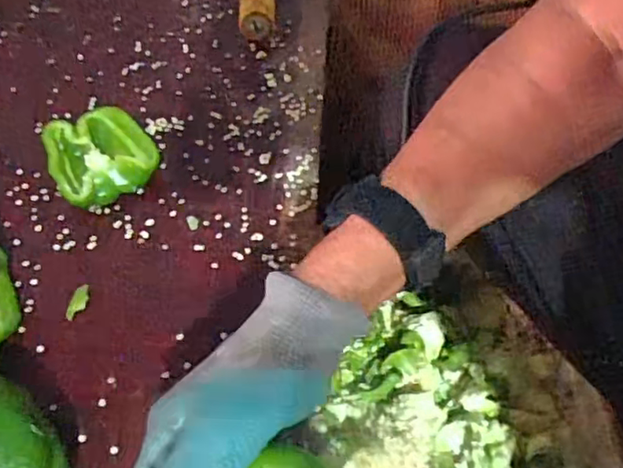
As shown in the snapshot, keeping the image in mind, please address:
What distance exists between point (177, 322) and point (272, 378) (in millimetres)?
153

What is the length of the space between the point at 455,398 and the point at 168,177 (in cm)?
28.4

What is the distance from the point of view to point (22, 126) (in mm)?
488

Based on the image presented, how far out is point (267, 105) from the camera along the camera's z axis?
1.658 feet

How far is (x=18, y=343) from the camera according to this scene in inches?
15.35

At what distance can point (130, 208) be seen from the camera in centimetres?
44.5

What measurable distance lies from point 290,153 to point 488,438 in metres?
0.258

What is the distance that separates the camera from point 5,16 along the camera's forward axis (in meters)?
0.559

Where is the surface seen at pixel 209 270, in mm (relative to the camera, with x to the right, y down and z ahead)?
(-70, 25, 422)

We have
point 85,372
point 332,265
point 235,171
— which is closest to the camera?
point 332,265

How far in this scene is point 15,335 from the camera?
392 millimetres

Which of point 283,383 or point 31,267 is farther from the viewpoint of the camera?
point 31,267

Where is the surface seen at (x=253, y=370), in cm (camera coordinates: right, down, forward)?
(-2.5, 5.8, 26.1)

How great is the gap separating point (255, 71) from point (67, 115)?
16.0cm

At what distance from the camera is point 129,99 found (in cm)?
50.5

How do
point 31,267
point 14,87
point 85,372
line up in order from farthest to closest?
point 14,87 → point 31,267 → point 85,372

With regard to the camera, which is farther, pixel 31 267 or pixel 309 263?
pixel 31 267

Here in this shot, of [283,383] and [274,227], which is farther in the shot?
[274,227]

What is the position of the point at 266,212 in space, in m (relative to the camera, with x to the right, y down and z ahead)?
(-0.033, -0.015, 0.447)

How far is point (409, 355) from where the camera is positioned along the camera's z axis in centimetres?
51.4

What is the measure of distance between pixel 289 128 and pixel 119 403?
24.7cm

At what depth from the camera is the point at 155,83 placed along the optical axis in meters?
0.516

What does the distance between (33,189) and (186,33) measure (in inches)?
7.84
